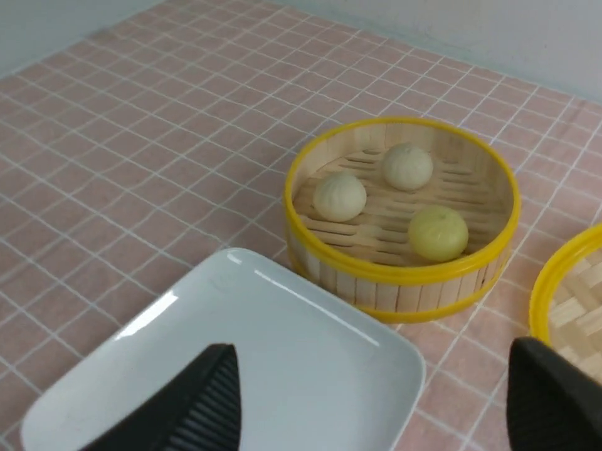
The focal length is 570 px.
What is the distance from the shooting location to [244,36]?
909 mm

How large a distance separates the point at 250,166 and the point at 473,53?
0.38 meters

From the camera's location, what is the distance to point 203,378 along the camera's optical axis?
3.88 inches

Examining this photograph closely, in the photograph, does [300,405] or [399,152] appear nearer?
[300,405]

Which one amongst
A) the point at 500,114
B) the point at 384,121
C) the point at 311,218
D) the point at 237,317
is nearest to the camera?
the point at 237,317

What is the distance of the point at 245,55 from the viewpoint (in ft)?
2.83

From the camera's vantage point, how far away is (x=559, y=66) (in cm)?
72.6

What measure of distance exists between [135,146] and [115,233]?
0.15 meters

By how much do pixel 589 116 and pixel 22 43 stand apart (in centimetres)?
80.1

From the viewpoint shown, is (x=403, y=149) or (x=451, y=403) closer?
(x=451, y=403)

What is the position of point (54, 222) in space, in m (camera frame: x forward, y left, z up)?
(0.625, 0.258, 0.003)

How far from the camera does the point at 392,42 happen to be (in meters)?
0.86

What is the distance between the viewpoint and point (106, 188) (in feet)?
2.16

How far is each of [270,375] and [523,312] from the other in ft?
0.75

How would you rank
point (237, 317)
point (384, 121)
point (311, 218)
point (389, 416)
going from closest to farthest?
point (389, 416)
point (237, 317)
point (311, 218)
point (384, 121)

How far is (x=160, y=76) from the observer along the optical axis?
836 millimetres

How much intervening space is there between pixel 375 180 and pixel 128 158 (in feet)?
0.99

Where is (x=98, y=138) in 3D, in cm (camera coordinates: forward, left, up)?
(73.2, 24.9, 10.7)

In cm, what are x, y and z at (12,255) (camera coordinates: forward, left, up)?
(59.5, 28.5, -3.0)

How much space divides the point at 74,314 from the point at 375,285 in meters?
0.28

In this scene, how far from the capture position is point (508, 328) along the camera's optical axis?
48.4 centimetres

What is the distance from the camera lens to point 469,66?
2.618ft

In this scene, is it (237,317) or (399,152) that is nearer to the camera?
(237,317)
